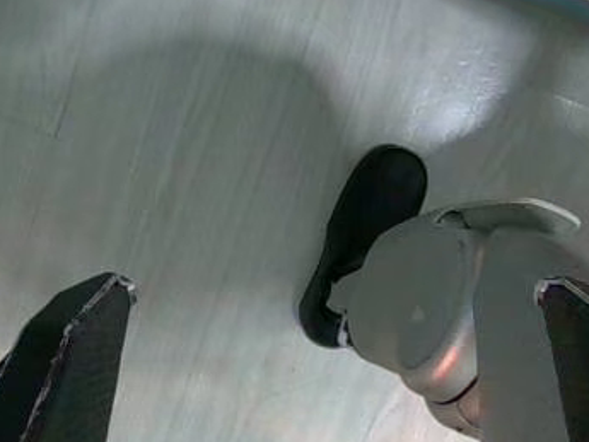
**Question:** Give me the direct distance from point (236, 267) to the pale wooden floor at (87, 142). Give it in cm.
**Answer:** about 17.3 cm

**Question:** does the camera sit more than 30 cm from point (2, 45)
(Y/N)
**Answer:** Y

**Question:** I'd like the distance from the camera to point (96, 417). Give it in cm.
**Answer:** about 9.4 cm

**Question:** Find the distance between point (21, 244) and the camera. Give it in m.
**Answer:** about 0.634 m

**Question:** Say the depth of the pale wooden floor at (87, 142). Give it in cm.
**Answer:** about 61.6 cm

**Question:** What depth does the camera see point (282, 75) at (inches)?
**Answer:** about 24.0 in

